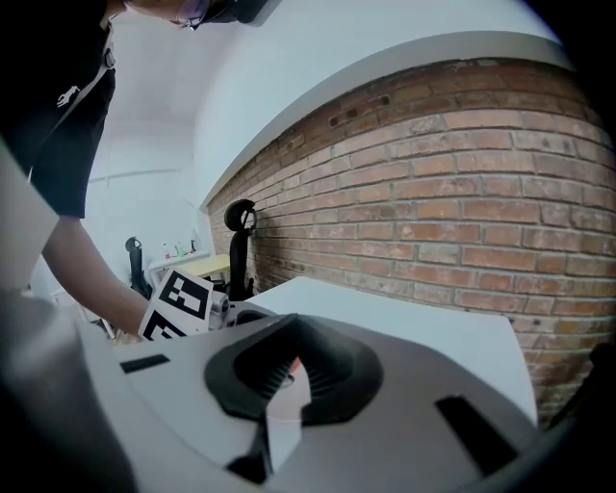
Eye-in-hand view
(1) I want the depth gap: how far behind point (324, 316) is point (219, 140)? Reply in plain English.
Solution: 437 millimeters farther.
(2) Range to point (264, 139)? Reply in plain English.
Solution: Point (264, 139) sits about 570 millimeters away.
(3) Can you measure point (324, 316) to point (324, 116)? Reply in plain English.
Solution: Estimated: 686 millimeters.
(4) Point (425, 253) or point (324, 116): which one is farther away from the camera? Reply in plain English.
Solution: Point (324, 116).
(5) Point (204, 193): less than 620 millimeters from camera?
Solution: No
(6) depth from camera for point (182, 250)
Reply in plain English.
Solution: About 1655 millimeters.
(7) Estimate the distance that separates point (204, 193) and point (264, 139). Reply in plain English.
Solution: 1170 millimeters
